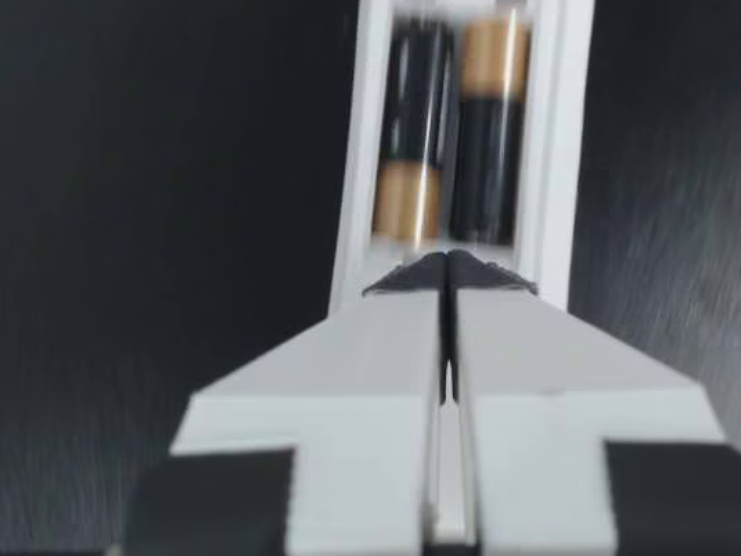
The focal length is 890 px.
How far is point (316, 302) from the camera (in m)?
0.22
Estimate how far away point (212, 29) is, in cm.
22.2
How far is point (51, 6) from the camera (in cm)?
22.0
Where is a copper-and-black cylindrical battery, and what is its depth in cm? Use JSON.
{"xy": [497, 42], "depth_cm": 19.5}
